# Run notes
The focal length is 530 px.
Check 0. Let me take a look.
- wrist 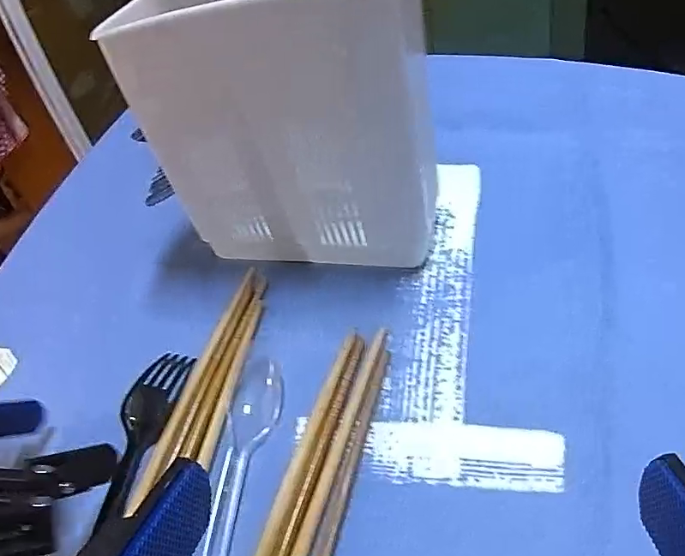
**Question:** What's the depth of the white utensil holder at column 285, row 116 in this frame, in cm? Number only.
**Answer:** 21.6

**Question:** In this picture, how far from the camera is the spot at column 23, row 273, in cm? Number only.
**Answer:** 37.1

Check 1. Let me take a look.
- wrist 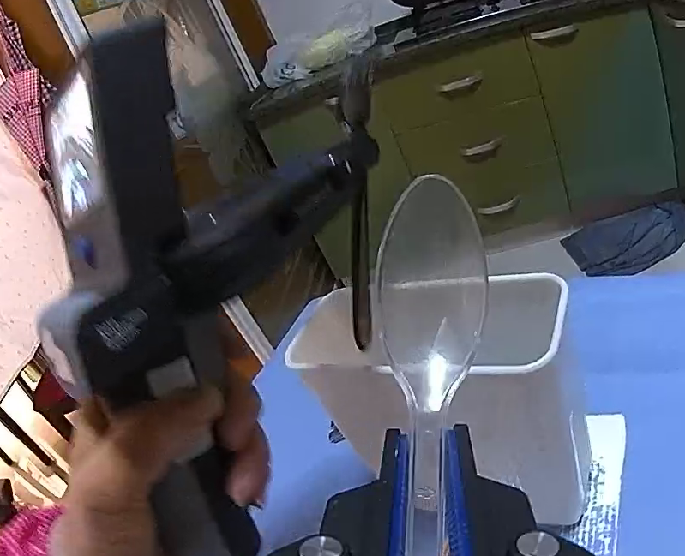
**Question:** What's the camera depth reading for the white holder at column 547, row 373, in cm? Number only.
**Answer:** 20.1

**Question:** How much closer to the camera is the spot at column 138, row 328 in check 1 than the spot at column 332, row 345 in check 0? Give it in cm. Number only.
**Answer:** 11.2

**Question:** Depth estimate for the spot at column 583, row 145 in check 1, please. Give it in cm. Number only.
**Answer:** 151.1

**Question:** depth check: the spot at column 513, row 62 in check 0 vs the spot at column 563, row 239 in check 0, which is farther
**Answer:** spot at column 513, row 62 in check 0

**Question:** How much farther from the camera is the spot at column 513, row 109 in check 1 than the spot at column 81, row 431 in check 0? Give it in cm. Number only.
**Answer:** 122.4

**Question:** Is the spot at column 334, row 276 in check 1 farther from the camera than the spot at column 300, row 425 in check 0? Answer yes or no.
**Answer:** Yes

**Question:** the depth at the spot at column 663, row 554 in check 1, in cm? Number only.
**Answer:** 22.8

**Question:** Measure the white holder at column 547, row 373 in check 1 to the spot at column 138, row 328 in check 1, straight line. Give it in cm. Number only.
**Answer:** 15.5

